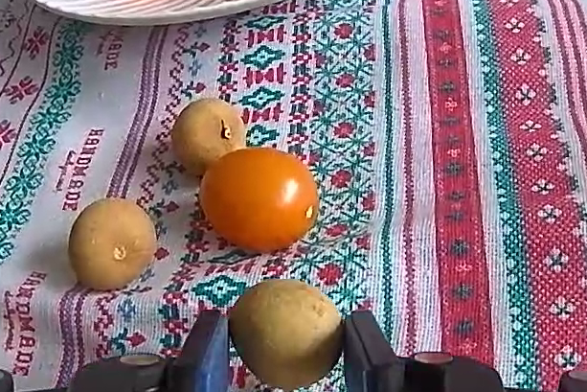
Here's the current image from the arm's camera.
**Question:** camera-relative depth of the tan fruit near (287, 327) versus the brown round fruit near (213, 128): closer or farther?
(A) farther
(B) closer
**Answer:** (B) closer

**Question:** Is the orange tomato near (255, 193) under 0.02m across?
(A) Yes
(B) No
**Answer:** (B) No

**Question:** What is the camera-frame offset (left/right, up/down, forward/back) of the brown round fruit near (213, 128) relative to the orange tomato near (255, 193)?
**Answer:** left 0.015m, up 0.020m, forward 0.026m

